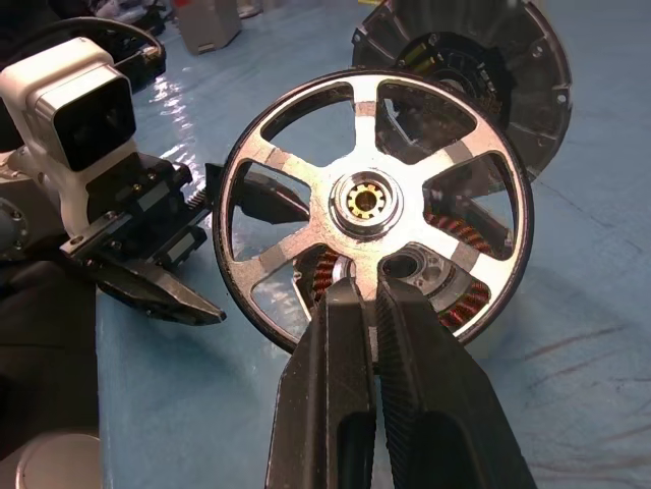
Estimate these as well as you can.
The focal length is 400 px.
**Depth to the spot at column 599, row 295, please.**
Roughly 6.7 inches from the viewpoint.

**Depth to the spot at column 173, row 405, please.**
Roughly 7.2 inches from the viewpoint.

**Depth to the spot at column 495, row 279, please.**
Roughly 4.0 inches from the viewpoint.

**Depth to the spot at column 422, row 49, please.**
Roughly 5.7 inches from the viewpoint.

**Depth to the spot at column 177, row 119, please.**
Roughly 18.6 inches from the viewpoint.

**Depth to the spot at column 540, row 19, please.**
Roughly 4.6 inches from the viewpoint.

